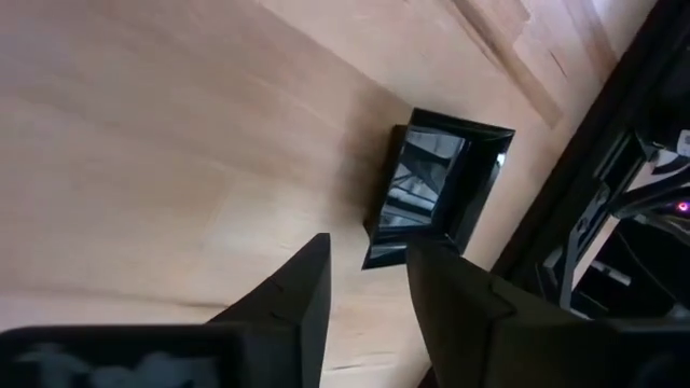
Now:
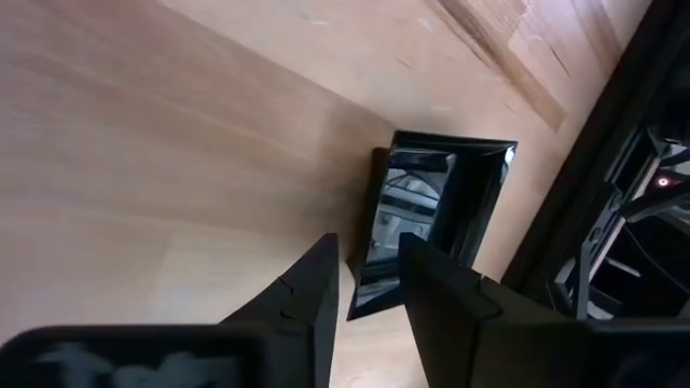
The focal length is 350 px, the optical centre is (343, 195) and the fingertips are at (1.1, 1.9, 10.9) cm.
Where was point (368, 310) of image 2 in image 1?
[381, 263]
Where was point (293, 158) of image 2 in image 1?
[327, 126]
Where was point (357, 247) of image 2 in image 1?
[372, 212]
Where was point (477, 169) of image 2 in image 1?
[478, 153]
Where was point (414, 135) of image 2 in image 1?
[428, 114]
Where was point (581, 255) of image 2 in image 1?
[569, 244]
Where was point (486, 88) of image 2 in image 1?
[491, 84]
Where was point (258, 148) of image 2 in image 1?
[298, 113]
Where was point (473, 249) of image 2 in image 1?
[469, 229]
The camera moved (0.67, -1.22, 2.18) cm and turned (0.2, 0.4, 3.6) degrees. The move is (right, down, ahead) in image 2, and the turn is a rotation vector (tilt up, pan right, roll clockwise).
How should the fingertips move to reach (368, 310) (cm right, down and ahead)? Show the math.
Same point in image 1: (381, 263)
Lens distortion: small
Corrected for the turn = (381, 263) rotated by (-0.2, -0.4, -3.6) degrees = (383, 262)
Disparity in y = 262 - 310 = -48 px
Pixels from centre = 262 - 195 = 67 px
Depth = (focal length × move down - pixels from centre × move ahead) / disparity = (350 × (-1.22) - 67 × 2.18) / (-48) = (-427 - 146.06) / (-48) = -573.06 / (-48) = 11.9 cm
Right of the camera = (x - centre x) × depth / focal length = (368 - 343) × 11.9 / 350 = 0.8 cm
Down from the camera = (y - centre y) × depth / focal length = (310 - 195) × 11.9 / 350 = 3.9 cm
Offset = (right, down, depth) - fingertips = (0.8, 3.9, 11.9) - (1.1, 1.9, 10.9) = (-0.3, 2.0, 1.0) cm
Between the fingers? no
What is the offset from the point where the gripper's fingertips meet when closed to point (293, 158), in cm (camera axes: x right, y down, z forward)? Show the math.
Same point in image 1: (327, 126)
Lens distortion: small
Corrected for the turn = (327, 126) rotated by (-0.2, -0.4, -3.6) degrees = (320, 128)
Disparity in y = 128 - 158 = -30 px
Pixels from centre = 128 - 195 = -67 px
Depth = (focal length × move down - pixels from centre × move ahead) / disparity = (350 × (-1.22) - (-67) × 2.18) / (-30) = (-427 - (-146.06)) / (-30) = -280.94 / (-30) = 9.4 cm
Right of the camera = (x - centre x) × depth / focal length = (293 - 343) × 9.4 / 350 = -1.3 cm
Down from the camera = (y - centre y) × depth / focal length = (158 - 195) × 9.4 / 350 = -1.0 cm
Offset = (right, down, depth) - fingertips = (-1.3, -1.0, 9.4) - (1.1, 1.9, 10.9) = (-2.4, -2.9, -1.5) cm
Between the fingers? no
